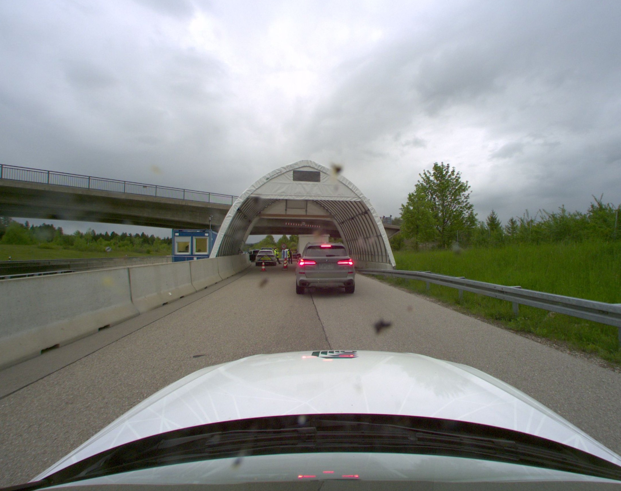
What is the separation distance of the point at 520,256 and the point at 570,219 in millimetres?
7003

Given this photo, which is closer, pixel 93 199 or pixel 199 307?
pixel 199 307

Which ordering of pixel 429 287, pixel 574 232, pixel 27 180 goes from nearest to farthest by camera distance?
pixel 429 287 < pixel 574 232 < pixel 27 180

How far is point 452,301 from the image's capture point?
753 centimetres

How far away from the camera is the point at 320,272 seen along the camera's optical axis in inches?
340

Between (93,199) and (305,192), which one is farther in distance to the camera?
(93,199)

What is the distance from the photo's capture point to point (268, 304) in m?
7.68

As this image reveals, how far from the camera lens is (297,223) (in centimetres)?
3905

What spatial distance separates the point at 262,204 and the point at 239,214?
5.06 m

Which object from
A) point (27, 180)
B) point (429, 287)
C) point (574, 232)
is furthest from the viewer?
point (27, 180)

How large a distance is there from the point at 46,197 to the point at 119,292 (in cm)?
2728

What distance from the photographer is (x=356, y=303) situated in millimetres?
7511

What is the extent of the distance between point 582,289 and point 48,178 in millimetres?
34081

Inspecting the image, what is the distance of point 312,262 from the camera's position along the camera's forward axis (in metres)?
8.74

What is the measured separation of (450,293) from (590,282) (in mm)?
3340

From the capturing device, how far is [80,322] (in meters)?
5.35

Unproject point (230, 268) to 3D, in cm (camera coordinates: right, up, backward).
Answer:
(-464, -132, -1676)

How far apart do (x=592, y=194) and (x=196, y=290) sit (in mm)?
20674

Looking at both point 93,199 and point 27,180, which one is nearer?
point 27,180

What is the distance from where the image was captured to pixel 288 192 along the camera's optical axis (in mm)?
16173

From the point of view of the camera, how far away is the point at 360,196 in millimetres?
16605

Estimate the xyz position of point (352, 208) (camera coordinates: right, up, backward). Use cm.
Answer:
(320, 268, -2023)

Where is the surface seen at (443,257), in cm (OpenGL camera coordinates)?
(699, -60, -1399)
